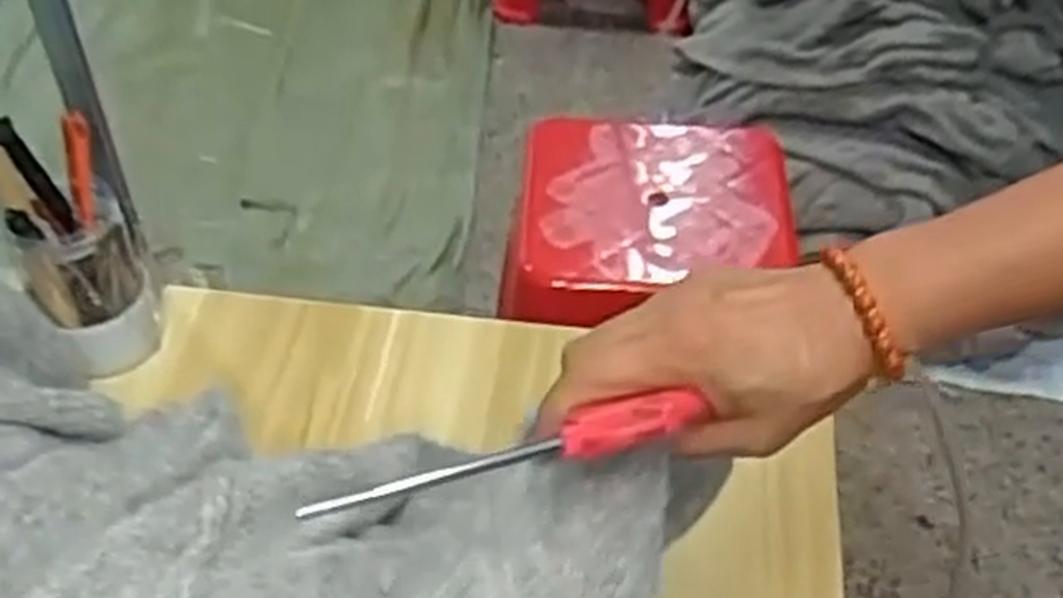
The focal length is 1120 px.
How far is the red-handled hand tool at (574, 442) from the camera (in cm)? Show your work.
Opposite edges: (296, 511), (709, 407)
Physical size across the line of sight ≈ 15.9 cm
Size in pixels = √((709 - 296)² + (511 - 407)²) = 426 px
Distance = focal length · physical size / size in pixels = 1120 · 15.9 / 426 = 41.8 cm
